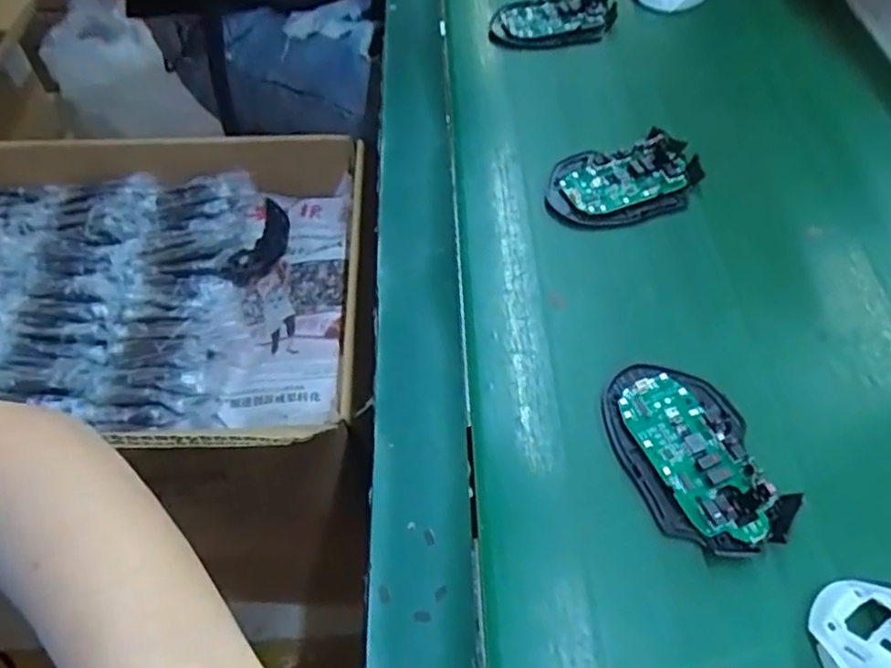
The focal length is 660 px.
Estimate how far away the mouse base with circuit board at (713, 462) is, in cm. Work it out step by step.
Endpoints: (622, 370), (761, 550)
Physical span ≈ 12.1 cm
Span in pixels = √((761 - 622)² + (550 - 370)²) = 227 px
Depth = focal length × physical span / span in pixels = 660 × 12.1 / 227 = 35.2 cm
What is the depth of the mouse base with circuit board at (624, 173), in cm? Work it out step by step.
Endpoints: (547, 210), (699, 157)
Physical span ≈ 11.5 cm
Span in pixels = √((699 - 547)² + (210 - 157)²) = 161 px
Depth = focal length × physical span / span in pixels = 660 × 11.5 / 161 = 47.1 cm
